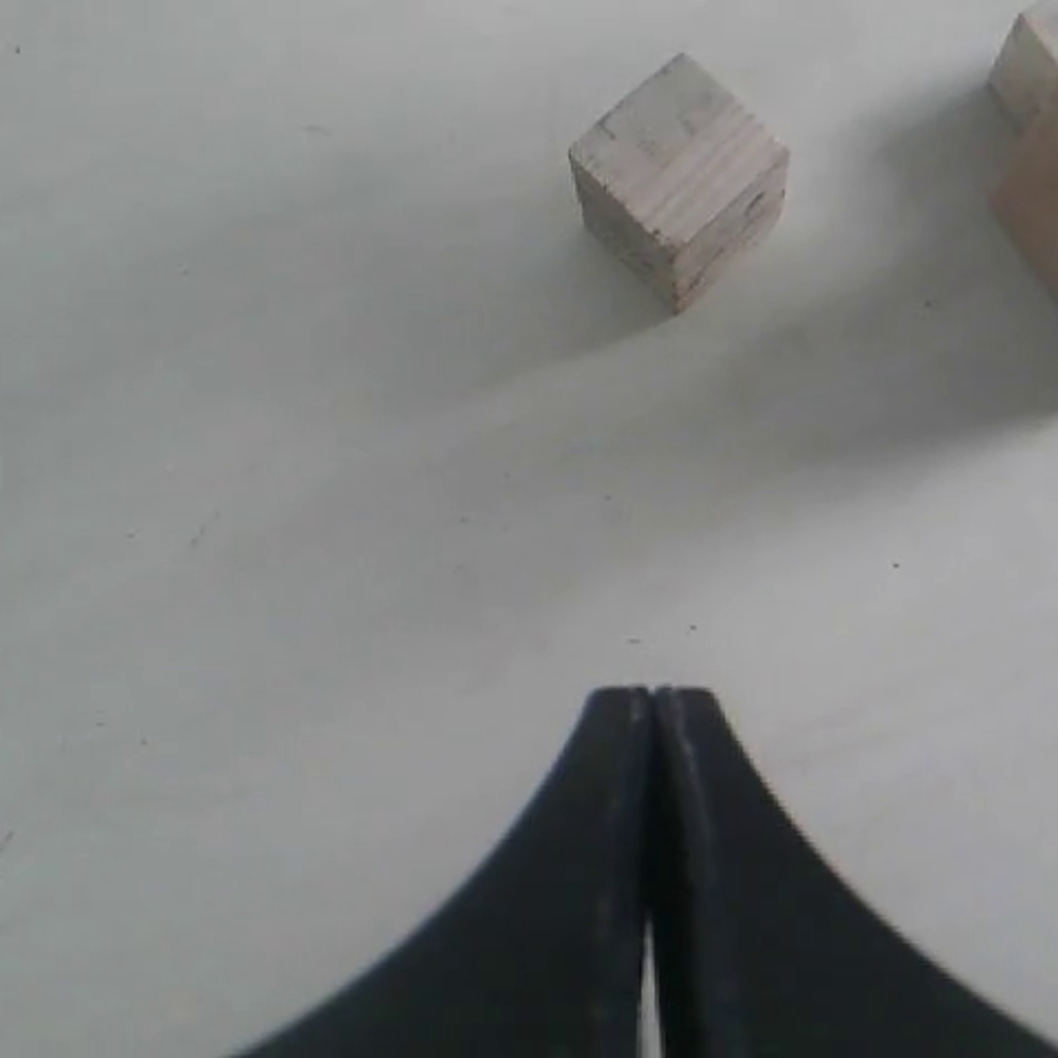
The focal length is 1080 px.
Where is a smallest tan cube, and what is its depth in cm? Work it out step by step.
Pixel: (682, 175)
Opposite edges: (611, 249), (747, 113)
Span in pixels = √((747 - 611)² + (249 - 113)²) = 192 px
Physical span ≈ 6.3 cm
Depth = focal length × physical span / span in pixels = 1080 × 6.3 / 192 = 35.4 cm
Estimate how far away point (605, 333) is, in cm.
37.6
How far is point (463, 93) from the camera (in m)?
0.40
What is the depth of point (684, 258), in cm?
33.8
